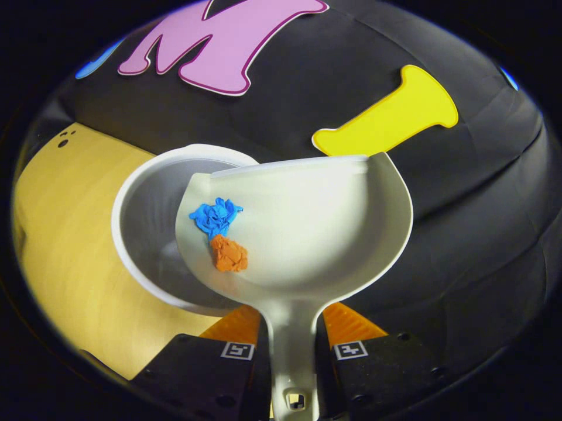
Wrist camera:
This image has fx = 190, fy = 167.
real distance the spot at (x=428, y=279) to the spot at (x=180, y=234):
70.1 centimetres
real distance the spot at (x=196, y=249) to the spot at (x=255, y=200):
7.3 centimetres
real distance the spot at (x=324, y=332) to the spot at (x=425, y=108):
36.8 centimetres
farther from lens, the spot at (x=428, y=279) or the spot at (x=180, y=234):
The spot at (x=428, y=279)
